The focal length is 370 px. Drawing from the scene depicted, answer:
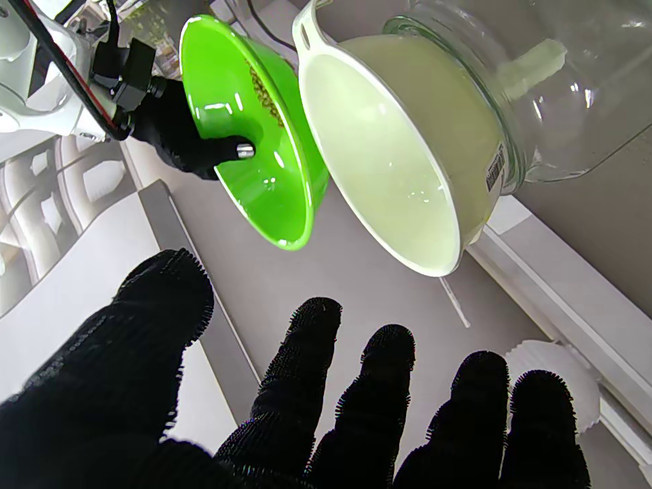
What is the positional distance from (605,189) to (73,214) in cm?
77.9

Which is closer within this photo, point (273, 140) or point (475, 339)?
point (273, 140)

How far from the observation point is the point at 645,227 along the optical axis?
328 mm

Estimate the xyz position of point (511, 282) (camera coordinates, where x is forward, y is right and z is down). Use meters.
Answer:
(0.470, 0.238, 0.050)

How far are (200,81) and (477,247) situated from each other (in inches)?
15.28

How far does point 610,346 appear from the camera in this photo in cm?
41.1

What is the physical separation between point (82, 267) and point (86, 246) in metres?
0.035

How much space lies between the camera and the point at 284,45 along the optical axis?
78.2 centimetres

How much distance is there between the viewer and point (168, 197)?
2.067 ft

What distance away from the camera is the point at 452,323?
0.463 m

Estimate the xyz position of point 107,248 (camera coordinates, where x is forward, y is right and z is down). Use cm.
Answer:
(61.1, -35.5, 0.8)

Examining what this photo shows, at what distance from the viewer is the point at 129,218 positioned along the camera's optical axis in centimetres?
62.6

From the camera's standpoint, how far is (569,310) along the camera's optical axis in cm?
43.9

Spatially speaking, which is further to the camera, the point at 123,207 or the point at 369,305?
the point at 123,207

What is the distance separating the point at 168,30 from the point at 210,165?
0.671m

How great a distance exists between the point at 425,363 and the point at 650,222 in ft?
0.875

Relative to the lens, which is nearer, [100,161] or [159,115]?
[159,115]

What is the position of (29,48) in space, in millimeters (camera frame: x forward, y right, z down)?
(268, -208, -137)

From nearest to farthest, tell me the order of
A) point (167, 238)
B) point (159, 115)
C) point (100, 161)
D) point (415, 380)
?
1. point (159, 115)
2. point (415, 380)
3. point (167, 238)
4. point (100, 161)

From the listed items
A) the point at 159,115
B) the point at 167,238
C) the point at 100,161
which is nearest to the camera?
the point at 159,115

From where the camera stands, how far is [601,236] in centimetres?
39.8

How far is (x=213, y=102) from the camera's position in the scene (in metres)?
0.328

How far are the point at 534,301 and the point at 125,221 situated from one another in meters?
0.627
